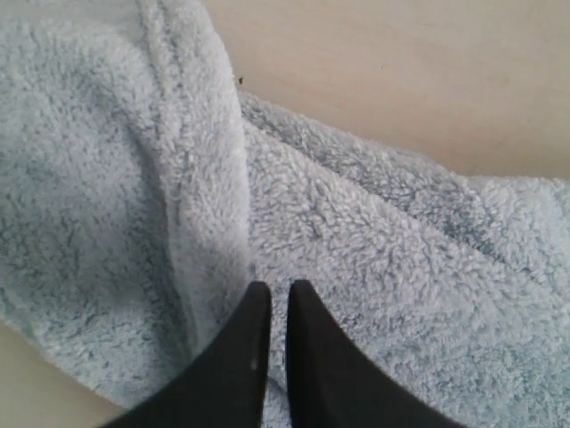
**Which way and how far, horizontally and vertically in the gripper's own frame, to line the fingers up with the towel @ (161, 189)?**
The gripper should go 0.037m to the left and 0.026m up.

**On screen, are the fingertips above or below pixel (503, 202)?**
In the photo, the fingertips are below pixel (503, 202).

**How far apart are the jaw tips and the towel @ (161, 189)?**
Straight-line range from the fingertips to the towel: 0.053m.

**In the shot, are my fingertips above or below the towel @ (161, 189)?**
In the shot, the fingertips are below the towel @ (161, 189).

